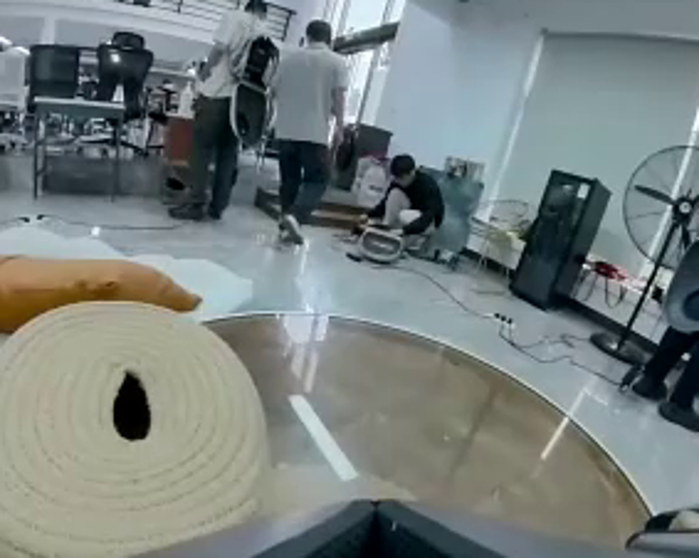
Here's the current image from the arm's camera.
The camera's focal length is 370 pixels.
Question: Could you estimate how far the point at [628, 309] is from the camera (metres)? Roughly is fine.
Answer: Roughly 2.5m.

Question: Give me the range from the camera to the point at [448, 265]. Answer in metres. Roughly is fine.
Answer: Roughly 3.2m.

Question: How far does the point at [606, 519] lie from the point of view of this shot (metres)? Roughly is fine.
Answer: Roughly 0.3m.

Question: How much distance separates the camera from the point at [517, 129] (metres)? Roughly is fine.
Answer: Roughly 3.6m.

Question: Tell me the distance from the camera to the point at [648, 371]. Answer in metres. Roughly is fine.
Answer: Roughly 1.6m.

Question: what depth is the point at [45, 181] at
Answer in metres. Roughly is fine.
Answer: Roughly 2.7m.

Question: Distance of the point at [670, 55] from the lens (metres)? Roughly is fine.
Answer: Roughly 2.3m.

